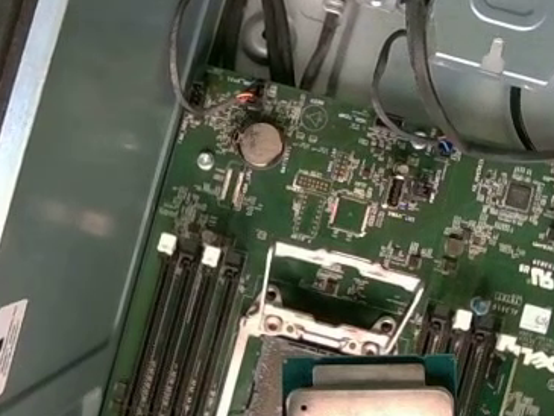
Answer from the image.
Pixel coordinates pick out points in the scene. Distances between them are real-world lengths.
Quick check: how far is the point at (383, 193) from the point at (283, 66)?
0.080 m
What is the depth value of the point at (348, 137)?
0.280 m
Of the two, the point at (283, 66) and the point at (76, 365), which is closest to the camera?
The point at (76, 365)
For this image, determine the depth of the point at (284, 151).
0.283 m
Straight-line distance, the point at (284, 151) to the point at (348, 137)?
0.031 m
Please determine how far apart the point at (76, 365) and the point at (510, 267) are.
0.193 m
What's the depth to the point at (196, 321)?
0.285 m
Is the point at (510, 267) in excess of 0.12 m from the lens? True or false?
True
